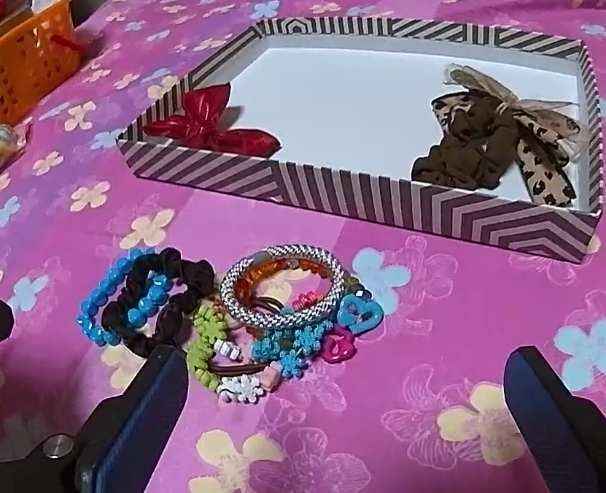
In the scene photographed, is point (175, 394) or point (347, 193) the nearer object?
point (175, 394)

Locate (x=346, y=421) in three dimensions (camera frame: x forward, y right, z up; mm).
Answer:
(184, 18, -75)

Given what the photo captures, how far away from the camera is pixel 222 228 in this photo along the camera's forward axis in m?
0.282

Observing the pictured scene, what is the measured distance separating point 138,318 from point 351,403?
0.418 ft

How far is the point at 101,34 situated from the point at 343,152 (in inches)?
23.57

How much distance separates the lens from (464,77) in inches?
11.36

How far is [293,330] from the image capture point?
203mm

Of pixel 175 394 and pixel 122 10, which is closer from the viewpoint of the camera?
pixel 175 394

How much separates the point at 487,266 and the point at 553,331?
0.167 ft

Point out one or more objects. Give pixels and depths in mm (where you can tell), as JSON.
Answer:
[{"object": "brown scrunchie", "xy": [496, 144], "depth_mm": 247}, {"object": "red bow", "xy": [208, 126], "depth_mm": 333}, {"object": "striped box", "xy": [437, 210], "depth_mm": 225}, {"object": "silver bangle", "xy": [284, 287]}]

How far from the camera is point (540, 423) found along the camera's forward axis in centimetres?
8.6

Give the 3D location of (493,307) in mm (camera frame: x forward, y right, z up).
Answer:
(204, 92, -31)

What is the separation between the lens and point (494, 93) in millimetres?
268

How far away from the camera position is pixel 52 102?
0.532 meters

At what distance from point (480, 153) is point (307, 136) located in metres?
0.134

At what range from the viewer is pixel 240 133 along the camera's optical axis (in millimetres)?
324

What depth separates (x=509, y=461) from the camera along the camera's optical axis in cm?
15.3

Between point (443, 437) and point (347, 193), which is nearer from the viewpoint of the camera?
point (443, 437)
